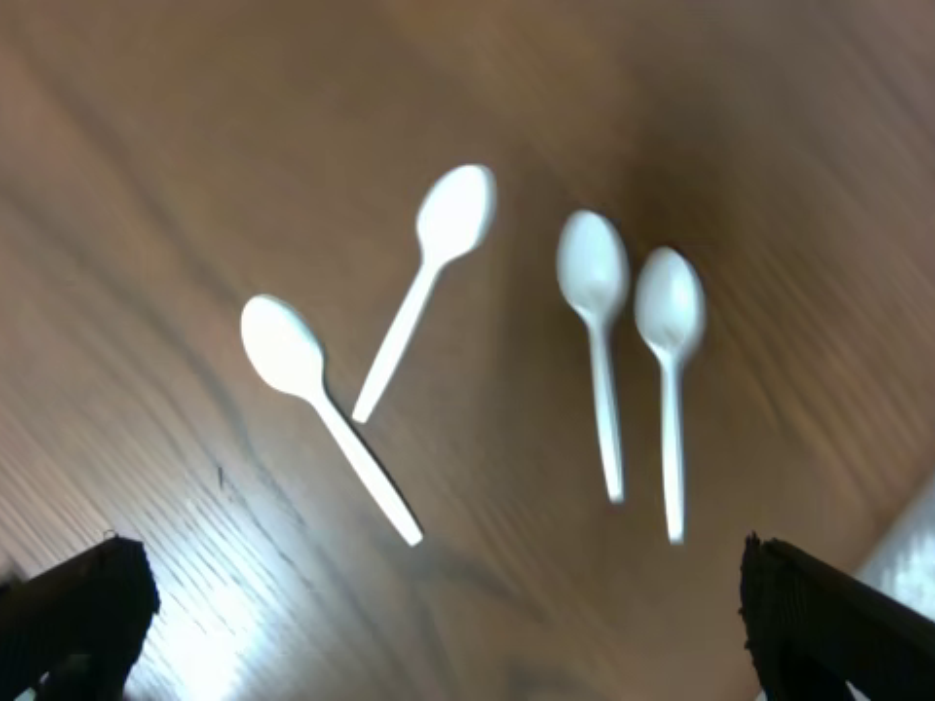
### gripper has to go right for the white plastic spoon at (x=665, y=304)? Reply YES or NO.
YES

### if the hand moves 10 cm straight ahead, does it still fall short of the white plastic spoon at (x=665, y=304)
Reply YES or NO.
YES

